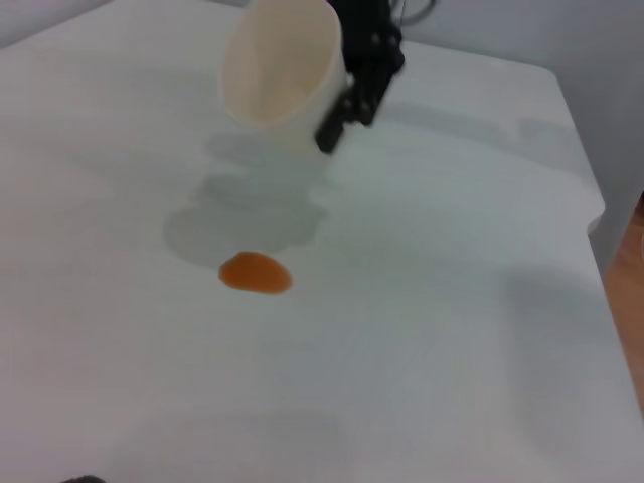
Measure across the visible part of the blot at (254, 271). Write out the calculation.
True size ≈ 4.4 cm
Edges: (221, 266), (291, 277)
Apparent size = √((291 − 221)² + (277 − 266)²) = 71 px
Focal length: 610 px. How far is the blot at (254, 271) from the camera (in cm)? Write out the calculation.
Distance from the camera = focal length × true size / apparent size = 610 × 4.4 / 71 = 37.8 cm
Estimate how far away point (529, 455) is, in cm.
29.6
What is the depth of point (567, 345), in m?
0.367
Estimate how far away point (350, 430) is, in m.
0.292
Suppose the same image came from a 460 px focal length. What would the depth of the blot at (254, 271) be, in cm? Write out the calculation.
Distance from the camera = focal length × true size / apparent size = 460 × 4.4 / 71 = 28.5 cm
